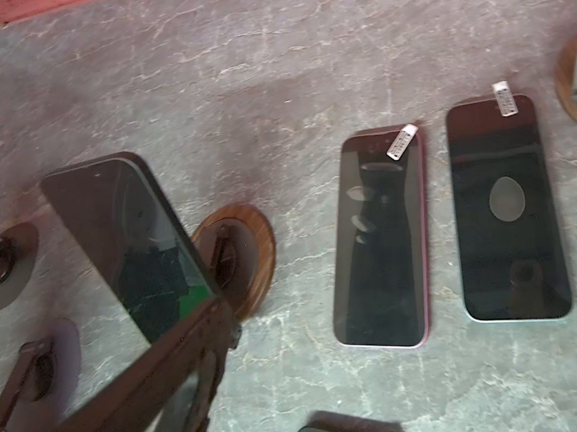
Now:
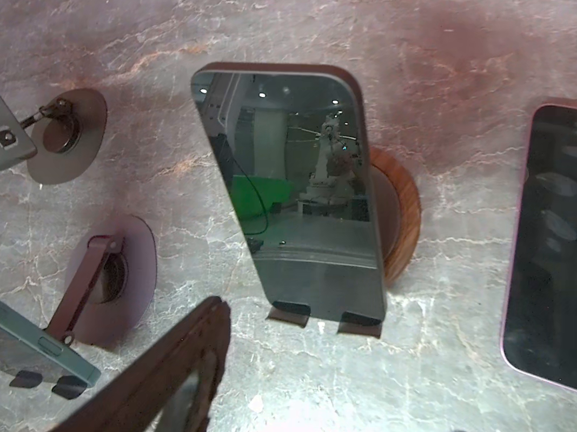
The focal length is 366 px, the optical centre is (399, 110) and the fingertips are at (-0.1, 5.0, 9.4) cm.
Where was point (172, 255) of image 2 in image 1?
[92, 341]
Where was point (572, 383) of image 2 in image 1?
[386, 342]
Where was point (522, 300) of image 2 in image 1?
[344, 289]
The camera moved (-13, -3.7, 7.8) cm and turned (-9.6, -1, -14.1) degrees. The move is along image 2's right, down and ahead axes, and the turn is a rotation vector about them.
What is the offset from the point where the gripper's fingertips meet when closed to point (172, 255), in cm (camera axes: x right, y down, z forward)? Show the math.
Match in image 1: (92, 341)
Lens distortion: small
With the camera's turn undone = (92, 341) rotated by (9.6, 1, 14.1) degrees = (87, 189)
Parallax in x = 87 - 172 = -85 px
Pixels from centre = 87 - 399 = -312 px
Depth = (focal length * move right - pixels from centre * move ahead) / parallax = (366 * (-13) - (-312) * 7.8) / (-85) = (-4758 - (-2433.6)) / (-85) = -2324.4 / (-85) = 27.3 cm
Right of the camera ~ -16.9 cm
Down from the camera ~ 10.2 cm
Offset = (right, down, depth) - fingertips = (-16.9, 10.2, 27.3) - (-0.1, 5.0, 9.4) = (-16.8, 5.2, 17.9) cm
Between the fingers? no
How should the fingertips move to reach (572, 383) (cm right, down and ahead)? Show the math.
Match in image 1: (386, 342)
Lens distortion: small
With the camera's turn undone = (386, 342) rotated by (9.6, 1, 14.1) degrees = (349, 256)
Parallax in x = 349 - 572 = -223 px
Pixels from centre = 349 - 399 = -50 px
Depth = (focal length * move right - pixels from centre * move ahead) / parallax = (366 * (-13) - (-50) * 7.8) / (-223) = (-4758 - (-390)) / (-223) = -4368 / (-223) = 19.6 cm
Right of the camera ~ 9.3 cm
Down from the camera ~ 13.7 cm
Offset = (right, down, depth) - fingertips = (9.3, 13.7, 19.6) - (-0.1, 5.0, 9.4) = (9.4, 8.7, 10.2) cm
Between the fingers? no
